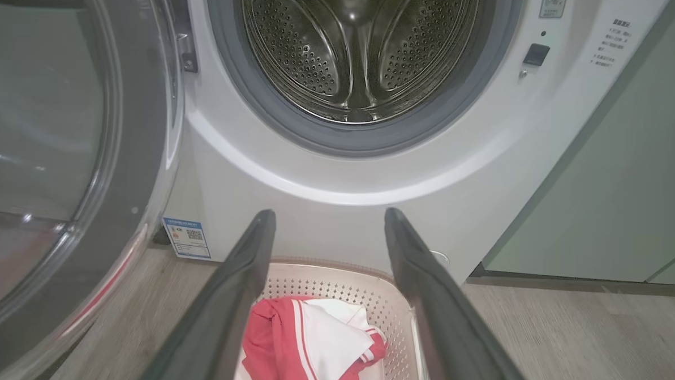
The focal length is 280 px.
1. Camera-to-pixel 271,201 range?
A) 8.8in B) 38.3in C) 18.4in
C
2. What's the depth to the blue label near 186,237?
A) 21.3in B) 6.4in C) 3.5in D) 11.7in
A
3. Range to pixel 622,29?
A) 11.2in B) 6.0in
A
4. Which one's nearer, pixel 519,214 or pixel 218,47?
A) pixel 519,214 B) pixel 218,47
B
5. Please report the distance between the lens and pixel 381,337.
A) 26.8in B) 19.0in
B
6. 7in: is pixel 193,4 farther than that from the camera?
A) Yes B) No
A
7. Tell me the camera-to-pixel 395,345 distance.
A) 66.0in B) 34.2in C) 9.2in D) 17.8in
D
